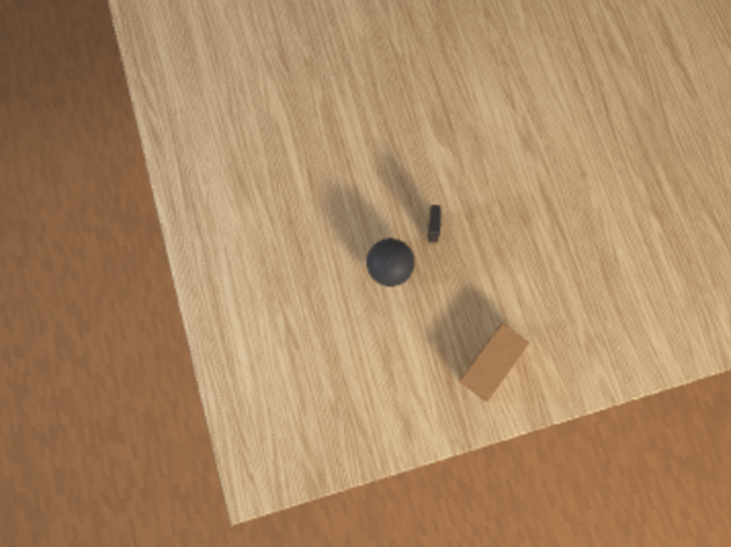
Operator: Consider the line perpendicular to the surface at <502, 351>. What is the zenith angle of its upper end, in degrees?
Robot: 0
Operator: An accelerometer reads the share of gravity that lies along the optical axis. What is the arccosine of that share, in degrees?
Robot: 12
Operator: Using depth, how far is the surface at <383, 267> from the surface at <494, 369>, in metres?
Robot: 0.20
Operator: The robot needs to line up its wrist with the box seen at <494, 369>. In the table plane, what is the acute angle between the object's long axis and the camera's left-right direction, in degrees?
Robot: 52
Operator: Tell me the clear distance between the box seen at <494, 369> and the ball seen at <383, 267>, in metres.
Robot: 0.14
